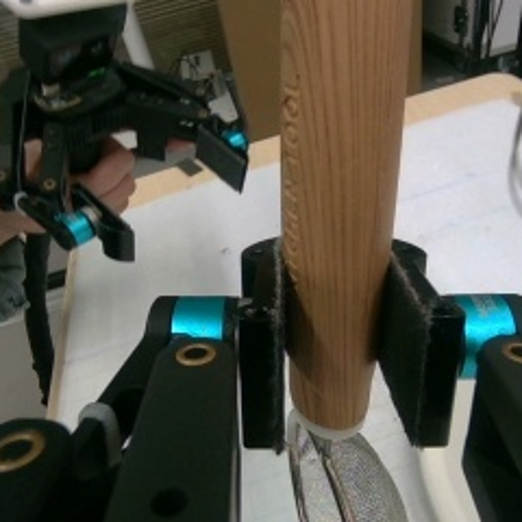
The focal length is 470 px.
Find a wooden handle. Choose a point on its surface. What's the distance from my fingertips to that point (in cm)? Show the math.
Where the fingertips would meet: at (318, 287), depth ≈ 11.2 cm
Wooden handle: at (342, 35), depth ≈ 7.2 cm
Ahead = object depth - fingertip depth = 7.2 - 11.2 = -4.0 cm
Right of the fingertips ≈ 0.1 cm
Down from the fingertips ≈ -4.1 cm
Total distance = sqrt(ahead^2 + right^2 + down^2) = sqrt((-4.0)^2 + 0.1^2 + (-4.1)^2) = 5.7 cm
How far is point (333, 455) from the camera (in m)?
0.117
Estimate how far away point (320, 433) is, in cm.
11.0
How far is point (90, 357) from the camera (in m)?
0.365
